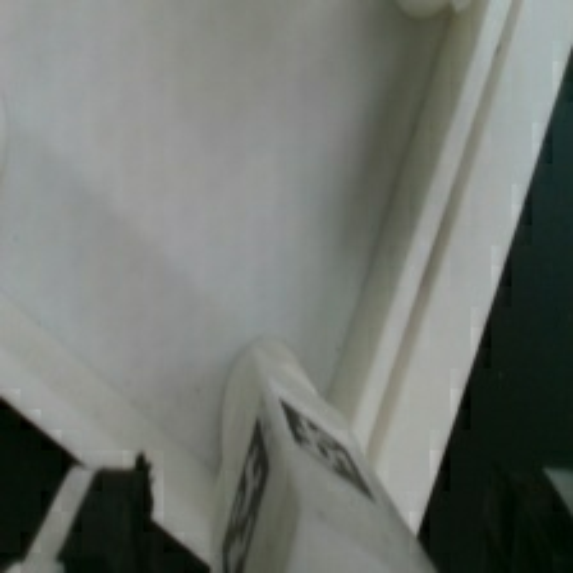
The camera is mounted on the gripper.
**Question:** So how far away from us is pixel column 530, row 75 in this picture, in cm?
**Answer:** 13.3 centimetres

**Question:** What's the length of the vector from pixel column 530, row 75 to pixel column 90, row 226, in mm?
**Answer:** 148 millimetres

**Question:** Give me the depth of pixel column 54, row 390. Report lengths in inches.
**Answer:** 4.5 inches

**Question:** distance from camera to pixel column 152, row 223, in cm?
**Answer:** 13.9 centimetres

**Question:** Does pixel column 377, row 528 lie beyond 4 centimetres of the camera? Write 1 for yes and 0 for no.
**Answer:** 1

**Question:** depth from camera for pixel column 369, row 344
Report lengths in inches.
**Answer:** 5.4 inches

